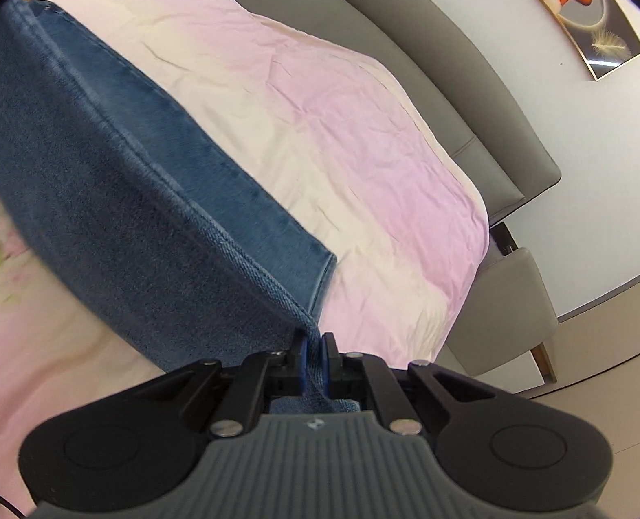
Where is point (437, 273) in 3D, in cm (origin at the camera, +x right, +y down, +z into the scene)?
(27.8, 3.3, 67.4)

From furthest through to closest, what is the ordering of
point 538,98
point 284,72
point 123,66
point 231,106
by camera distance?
point 538,98 → point 284,72 → point 231,106 → point 123,66

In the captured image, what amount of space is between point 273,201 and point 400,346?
12.55 inches

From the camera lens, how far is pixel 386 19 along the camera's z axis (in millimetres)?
806

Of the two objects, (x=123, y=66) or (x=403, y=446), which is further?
(x=123, y=66)

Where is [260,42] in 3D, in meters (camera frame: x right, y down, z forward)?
(-0.161, -0.598, 0.657)

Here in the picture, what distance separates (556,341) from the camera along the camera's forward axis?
1.17 m

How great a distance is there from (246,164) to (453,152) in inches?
30.87

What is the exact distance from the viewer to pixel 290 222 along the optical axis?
0.47m

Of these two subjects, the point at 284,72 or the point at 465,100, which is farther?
the point at 465,100

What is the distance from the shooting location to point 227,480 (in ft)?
0.13

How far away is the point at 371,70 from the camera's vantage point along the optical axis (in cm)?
78.7

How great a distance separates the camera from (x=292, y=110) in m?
0.60

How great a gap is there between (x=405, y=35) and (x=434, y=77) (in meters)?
0.19

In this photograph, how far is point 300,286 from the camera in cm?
41.9

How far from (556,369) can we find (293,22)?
185.6 centimetres

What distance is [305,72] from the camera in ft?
2.21

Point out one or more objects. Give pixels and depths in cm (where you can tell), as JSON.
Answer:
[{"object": "jeans", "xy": [116, 197]}, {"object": "grey chair", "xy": [512, 312], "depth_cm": 86.6}]
